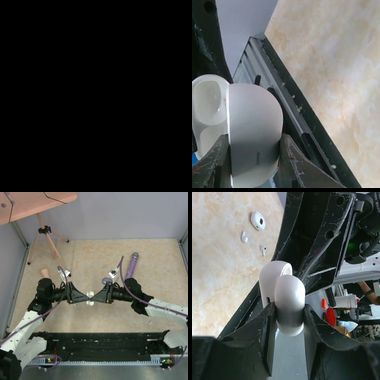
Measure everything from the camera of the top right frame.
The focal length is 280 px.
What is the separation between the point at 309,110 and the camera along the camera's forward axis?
18.10 inches

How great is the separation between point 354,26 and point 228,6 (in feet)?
1.19

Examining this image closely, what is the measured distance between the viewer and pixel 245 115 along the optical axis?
0.387 feet

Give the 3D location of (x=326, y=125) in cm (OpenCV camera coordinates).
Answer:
(5.9, 4.7, 41.0)

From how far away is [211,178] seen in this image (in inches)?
3.35

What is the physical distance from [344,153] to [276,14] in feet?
1.19

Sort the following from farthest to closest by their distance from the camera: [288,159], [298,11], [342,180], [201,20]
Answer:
[298,11], [342,180], [201,20], [288,159]

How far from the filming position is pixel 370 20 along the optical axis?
371mm

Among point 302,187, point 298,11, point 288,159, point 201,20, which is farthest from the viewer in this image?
point 298,11

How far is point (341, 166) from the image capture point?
37.8 cm

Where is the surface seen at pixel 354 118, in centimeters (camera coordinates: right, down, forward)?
(8.9, 3.2, 36.6)

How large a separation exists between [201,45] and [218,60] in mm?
20

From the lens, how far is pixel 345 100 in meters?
0.39

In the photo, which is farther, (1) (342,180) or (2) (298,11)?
(2) (298,11)

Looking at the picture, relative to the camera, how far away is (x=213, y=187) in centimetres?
8.1

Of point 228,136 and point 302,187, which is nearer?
point 302,187

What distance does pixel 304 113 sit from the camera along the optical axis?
0.47m

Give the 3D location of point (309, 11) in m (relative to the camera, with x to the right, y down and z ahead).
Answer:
(0.040, -0.149, 0.503)

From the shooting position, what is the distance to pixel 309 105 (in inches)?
18.12

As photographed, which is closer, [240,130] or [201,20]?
[240,130]

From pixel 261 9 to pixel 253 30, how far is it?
57mm

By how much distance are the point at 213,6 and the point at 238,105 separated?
0.290 feet
